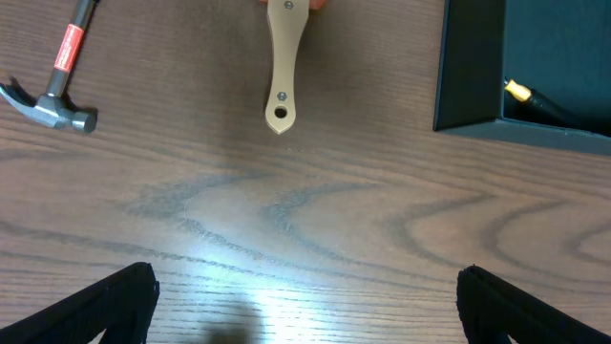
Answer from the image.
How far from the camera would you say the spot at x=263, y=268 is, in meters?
0.265 m.
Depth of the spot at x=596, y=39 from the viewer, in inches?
12.4 in.
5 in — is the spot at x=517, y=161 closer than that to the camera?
No.
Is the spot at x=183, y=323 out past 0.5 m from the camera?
No.
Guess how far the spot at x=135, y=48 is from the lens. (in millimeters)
249 mm.
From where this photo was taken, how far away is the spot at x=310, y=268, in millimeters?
272 mm.
